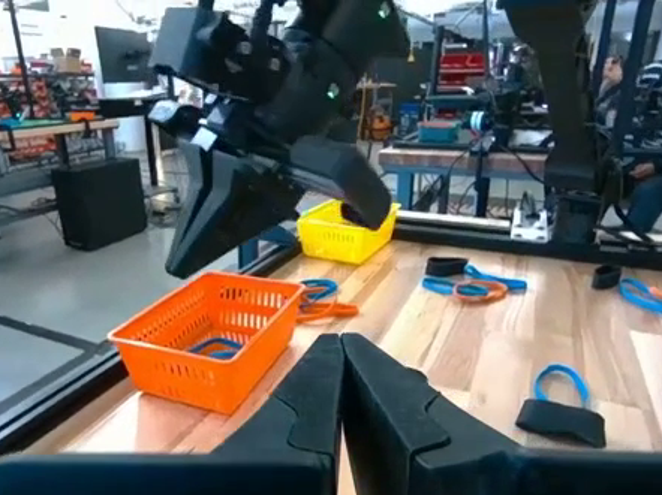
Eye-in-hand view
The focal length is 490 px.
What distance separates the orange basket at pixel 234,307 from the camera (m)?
Around 0.492 m.

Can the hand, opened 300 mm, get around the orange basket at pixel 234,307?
yes

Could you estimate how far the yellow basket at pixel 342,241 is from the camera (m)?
That's 0.666 m.

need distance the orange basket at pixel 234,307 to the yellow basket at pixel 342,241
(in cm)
Estimated: 22.7 cm.

